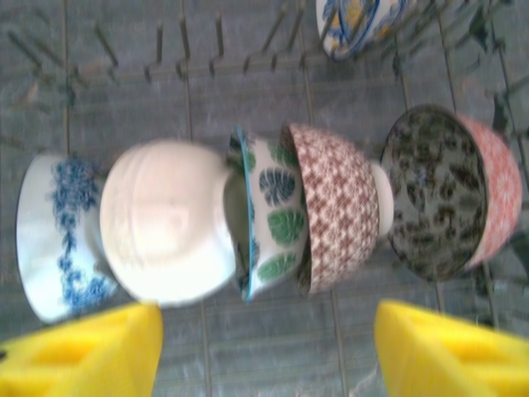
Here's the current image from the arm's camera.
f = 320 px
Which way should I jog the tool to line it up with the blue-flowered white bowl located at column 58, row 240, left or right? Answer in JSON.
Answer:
{"estimate": "left"}
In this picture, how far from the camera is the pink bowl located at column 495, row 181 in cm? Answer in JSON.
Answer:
{"estimate_cm": 17.1}
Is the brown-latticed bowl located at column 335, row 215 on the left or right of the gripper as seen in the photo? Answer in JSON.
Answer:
{"estimate": "right"}
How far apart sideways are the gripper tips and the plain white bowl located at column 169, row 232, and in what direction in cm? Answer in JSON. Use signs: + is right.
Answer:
{"right_cm": -5.5}
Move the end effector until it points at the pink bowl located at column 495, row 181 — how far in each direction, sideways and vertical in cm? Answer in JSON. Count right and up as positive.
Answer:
{"right_cm": 12.2, "up_cm": 0.4}
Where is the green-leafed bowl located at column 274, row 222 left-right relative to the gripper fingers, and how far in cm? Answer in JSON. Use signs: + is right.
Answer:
{"right_cm": 0.3}
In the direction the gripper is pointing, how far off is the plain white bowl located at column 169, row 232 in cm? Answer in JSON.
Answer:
{"estimate_cm": 8.4}
